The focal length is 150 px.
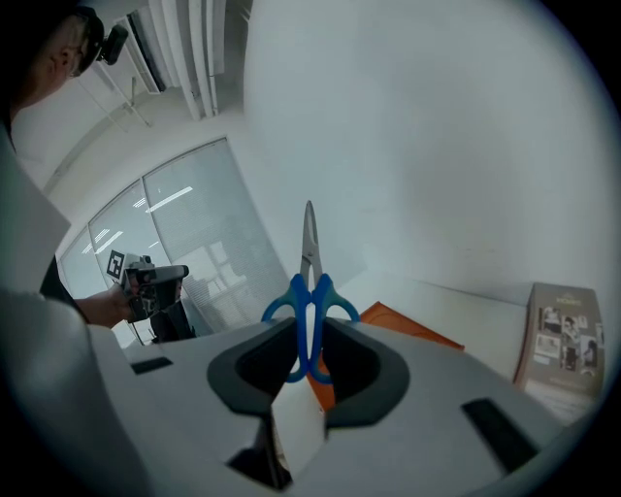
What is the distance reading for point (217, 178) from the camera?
121.9 cm

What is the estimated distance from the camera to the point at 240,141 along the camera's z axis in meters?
1.243

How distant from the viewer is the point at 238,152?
4.109ft

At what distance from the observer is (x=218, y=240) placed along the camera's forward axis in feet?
4.168

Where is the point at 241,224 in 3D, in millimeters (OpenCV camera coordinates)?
(-675, -219, 1329)

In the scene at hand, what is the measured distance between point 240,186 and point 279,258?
82.5cm

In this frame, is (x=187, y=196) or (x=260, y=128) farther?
(x=187, y=196)

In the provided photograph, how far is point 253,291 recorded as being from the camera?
1417 mm

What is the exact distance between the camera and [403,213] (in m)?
0.399

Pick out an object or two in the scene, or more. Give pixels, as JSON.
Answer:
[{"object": "scissors", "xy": [309, 290]}]

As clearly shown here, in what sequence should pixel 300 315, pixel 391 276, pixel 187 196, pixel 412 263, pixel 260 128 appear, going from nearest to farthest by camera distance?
1. pixel 300 315
2. pixel 412 263
3. pixel 391 276
4. pixel 260 128
5. pixel 187 196

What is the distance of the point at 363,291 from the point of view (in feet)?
1.856

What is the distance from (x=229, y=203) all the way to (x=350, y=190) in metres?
1.207

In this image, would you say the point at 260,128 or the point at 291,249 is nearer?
the point at 260,128

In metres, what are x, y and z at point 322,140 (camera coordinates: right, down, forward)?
(0.049, -0.445, 0.527)

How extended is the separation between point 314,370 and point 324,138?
683 millimetres

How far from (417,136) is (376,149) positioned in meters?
0.129

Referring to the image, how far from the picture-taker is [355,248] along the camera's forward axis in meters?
0.725
